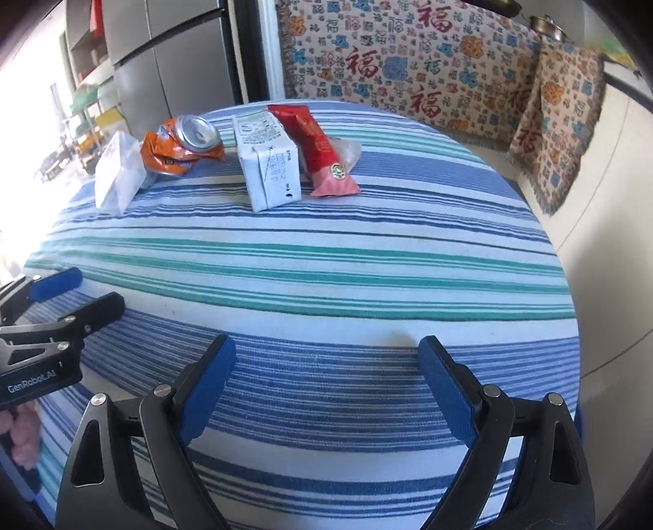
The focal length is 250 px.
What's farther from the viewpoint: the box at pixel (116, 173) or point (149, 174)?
Point (149, 174).
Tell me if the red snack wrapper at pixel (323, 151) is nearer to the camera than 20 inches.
Yes.
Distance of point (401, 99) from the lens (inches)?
~29.3 inches.
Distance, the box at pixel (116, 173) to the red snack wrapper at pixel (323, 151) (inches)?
~7.6 inches.
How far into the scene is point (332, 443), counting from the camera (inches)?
~3.8 inches.
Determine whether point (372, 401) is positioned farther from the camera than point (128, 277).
No.
